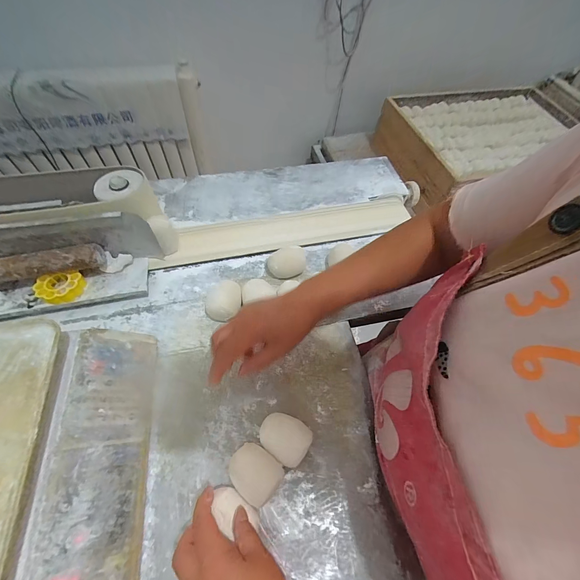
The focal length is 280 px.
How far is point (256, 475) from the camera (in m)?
0.31
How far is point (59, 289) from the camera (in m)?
0.42
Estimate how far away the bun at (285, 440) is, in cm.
35.3
